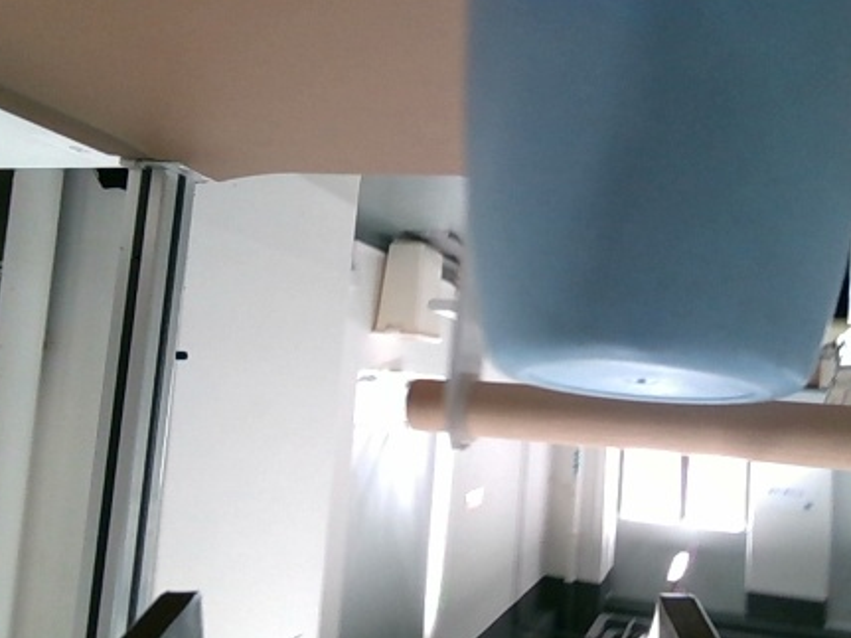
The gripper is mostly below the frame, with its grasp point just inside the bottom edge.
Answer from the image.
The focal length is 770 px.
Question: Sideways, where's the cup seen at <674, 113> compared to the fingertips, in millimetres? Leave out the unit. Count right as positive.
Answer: 39

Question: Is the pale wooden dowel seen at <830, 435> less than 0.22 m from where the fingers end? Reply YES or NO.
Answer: YES

